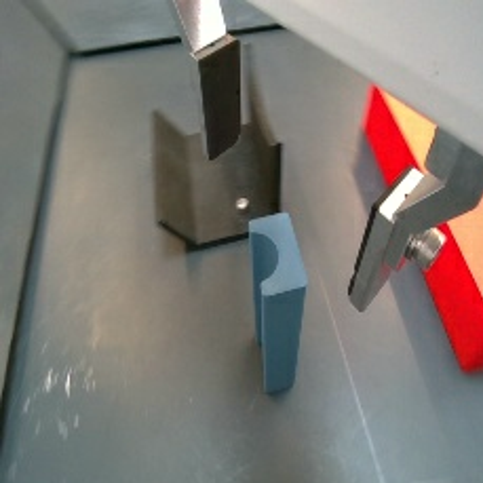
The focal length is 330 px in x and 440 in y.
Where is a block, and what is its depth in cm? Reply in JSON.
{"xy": [279, 279], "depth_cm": 16.5}
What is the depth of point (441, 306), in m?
0.265
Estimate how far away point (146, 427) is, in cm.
23.2
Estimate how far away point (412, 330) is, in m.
0.264
